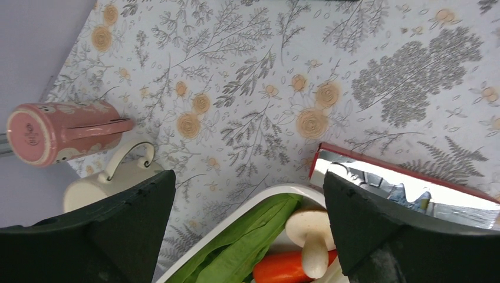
A caption banner slides in from one edge of the photo. From which edge, top or bottom, must it come to cover the cream mug at (96, 187) before the handle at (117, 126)?
Answer: Bottom
Which way should the camera pan to push the pink mug at (58, 132) further from the centre of the view, left or right?
Answer: Right
Which way should the camera pan to push the cream mug at (96, 187) further from the centre of the view, left or right?
Answer: Right
